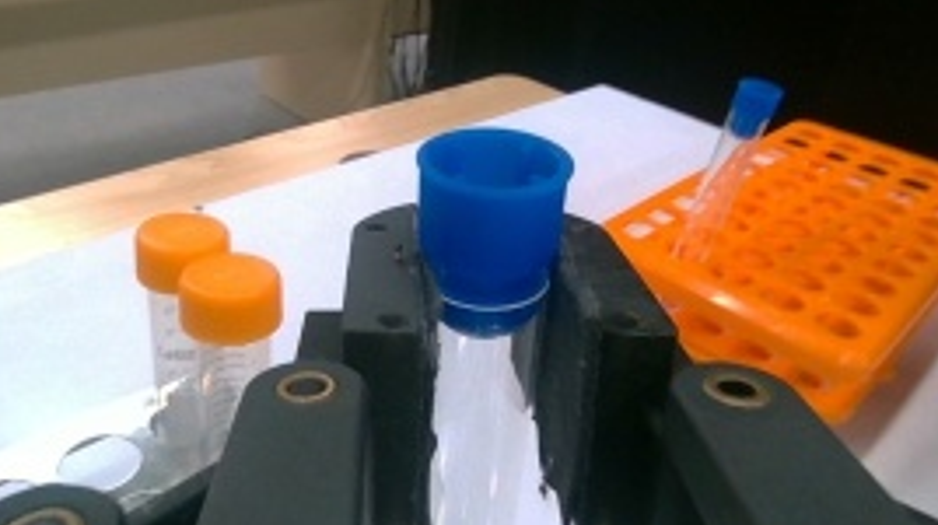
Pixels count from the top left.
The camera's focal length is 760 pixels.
The orange cap at 232,281 is approximately 2 centimetres in width.
The maximum extent of the blue cap at 505,267 is roughly 3 centimetres.
Going straight from the orange cap at 232,281 to the blue cap at 505,267 covers 7 centimetres.
Of the two, the orange cap at 232,281 and the blue cap at 505,267, the farther is the orange cap.
